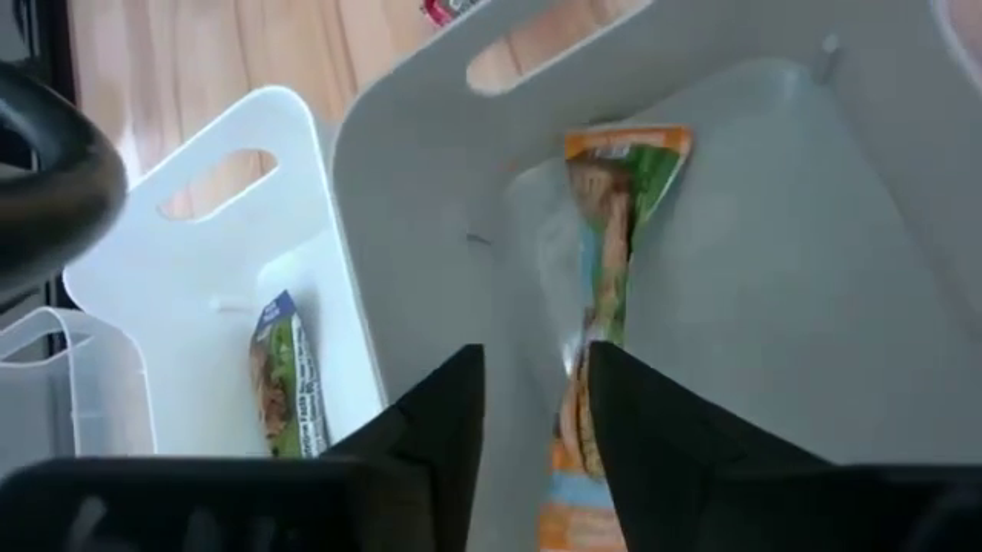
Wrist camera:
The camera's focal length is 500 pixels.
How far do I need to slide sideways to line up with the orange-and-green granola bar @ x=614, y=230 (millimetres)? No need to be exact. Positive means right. 30
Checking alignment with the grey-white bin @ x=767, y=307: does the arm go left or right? right
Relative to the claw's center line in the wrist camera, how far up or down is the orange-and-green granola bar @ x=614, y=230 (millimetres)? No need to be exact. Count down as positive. -14
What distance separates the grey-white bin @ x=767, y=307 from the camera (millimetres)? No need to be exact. 152
